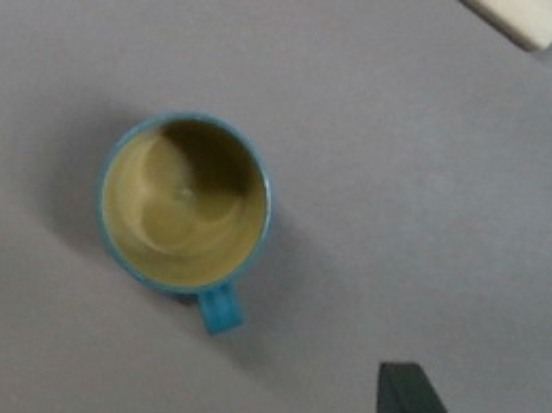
Query: What's the distance from my viewpoint to the cup at pixel (184,209) (cm)? Number only.
Result: 47.8
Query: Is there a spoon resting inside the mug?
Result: No, there is no spoon inside the mug.
Query: How far back from the lens is pixel (446,137) (cm)? Number only.
Result: 49.8
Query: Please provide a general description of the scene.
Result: A blue mug with a yellowish interior stands on a plain grey surface, viewed from above. A pale beige object is partly visible in the top right corner, and a dark shape enters the view at the bottom edge towards the right.
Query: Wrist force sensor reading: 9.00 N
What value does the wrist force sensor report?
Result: The wrist force sensor reports 9.00 N.
Query: Where along the depth axis is pixel (403,139), counting from the camera (cm)? Number only.
Result: 49.4
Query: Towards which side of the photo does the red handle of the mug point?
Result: The handle of the mug is blue rather than red, and it points towards the bottom of the photo.
